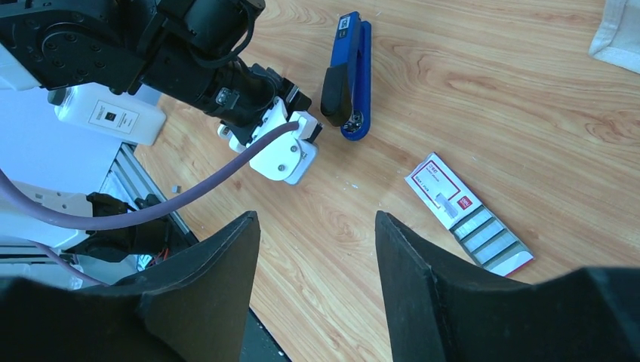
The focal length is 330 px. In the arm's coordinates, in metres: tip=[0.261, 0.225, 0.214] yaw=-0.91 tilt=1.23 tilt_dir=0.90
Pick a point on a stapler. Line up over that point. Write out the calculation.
Stapler: pixel (351, 75)
Going straight down, the gripper lands at: (435, 246)
Gap right in the picture ≈ -0.059 m
Gap up in the picture ≈ 0.184 m
Picture right, in the arm's axes = (cos(yaw), sin(yaw)) = (cos(-0.91), sin(-0.91)) = (0.614, -0.790)
Picture up, in the arm's axes = (-sin(yaw), cos(yaw)) = (0.790, 0.614)
Move = gap right · picture right + gap up · picture up = -0.059 · (0.614, -0.790) + 0.184 · (0.790, 0.614) = (0.109, 0.160) m
Goal = tip + move = (0.261, 0.225) + (0.109, 0.160) = (0.370, 0.385) m
Length of the move = √(0.109² + 0.160²) = 0.194 m
Lined up before moving (within 0.02 m)? 0.194 ≥ 0.02, so no
